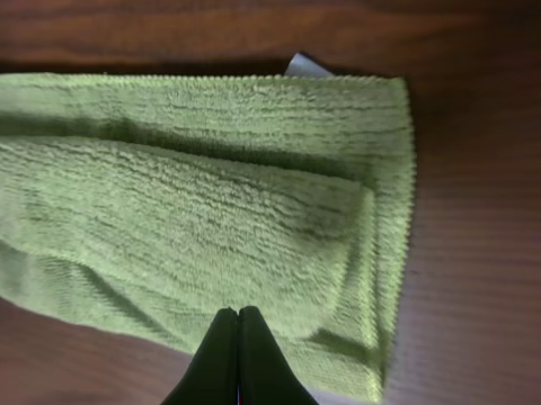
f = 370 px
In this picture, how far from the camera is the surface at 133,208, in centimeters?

15.0 centimeters

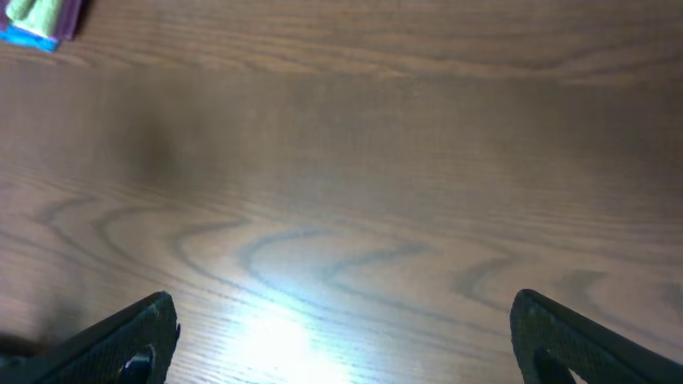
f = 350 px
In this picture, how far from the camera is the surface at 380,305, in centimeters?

34.9 centimeters

